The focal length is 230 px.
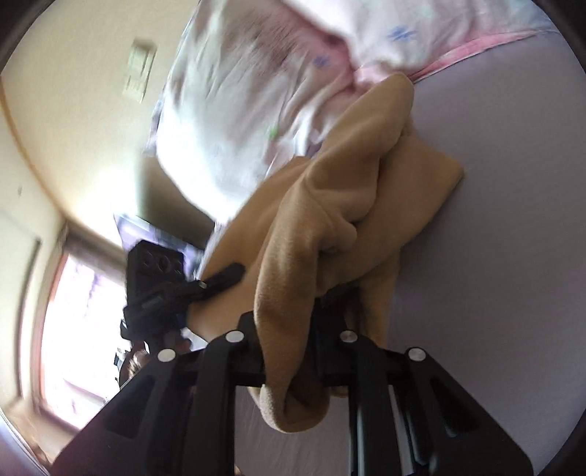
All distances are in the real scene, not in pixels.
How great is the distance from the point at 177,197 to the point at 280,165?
2.162 ft

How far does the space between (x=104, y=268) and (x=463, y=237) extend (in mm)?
3725

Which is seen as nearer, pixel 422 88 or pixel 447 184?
pixel 447 184

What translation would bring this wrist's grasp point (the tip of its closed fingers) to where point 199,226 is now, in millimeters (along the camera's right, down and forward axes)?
(-437, -108, 864)

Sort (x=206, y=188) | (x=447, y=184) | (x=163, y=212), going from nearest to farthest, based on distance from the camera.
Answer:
1. (x=447, y=184)
2. (x=206, y=188)
3. (x=163, y=212)

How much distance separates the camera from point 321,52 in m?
0.212

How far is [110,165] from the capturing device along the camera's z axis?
0.701 metres

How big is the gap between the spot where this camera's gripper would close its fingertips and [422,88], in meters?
0.256

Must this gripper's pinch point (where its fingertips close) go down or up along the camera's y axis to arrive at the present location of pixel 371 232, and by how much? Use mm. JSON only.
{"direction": "up", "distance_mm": 41}

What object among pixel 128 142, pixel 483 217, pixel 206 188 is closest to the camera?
pixel 483 217

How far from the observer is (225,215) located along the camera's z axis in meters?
0.545

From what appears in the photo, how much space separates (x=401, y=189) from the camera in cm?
11.7

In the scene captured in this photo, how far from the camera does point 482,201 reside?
9.9 cm

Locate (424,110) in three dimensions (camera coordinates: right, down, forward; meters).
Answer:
(0.129, -0.129, 0.165)

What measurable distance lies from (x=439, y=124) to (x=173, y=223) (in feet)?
3.723

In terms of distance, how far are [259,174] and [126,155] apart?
0.661 metres

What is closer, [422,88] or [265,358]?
[265,358]

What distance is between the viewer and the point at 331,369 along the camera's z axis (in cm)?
6.6

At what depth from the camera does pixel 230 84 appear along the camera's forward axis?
0.259m

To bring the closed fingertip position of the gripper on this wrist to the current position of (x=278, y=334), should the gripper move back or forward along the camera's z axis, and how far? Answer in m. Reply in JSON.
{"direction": "back", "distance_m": 0.051}

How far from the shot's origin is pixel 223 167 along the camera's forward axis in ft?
1.268

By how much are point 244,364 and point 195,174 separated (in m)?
0.463

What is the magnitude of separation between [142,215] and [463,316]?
1.324 m

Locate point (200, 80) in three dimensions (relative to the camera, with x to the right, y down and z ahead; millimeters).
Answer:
(-143, -250, 261)

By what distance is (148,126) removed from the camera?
0.512m

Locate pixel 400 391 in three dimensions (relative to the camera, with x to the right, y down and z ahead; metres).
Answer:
(0.039, 0.055, 0.062)

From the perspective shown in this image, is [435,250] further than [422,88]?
No
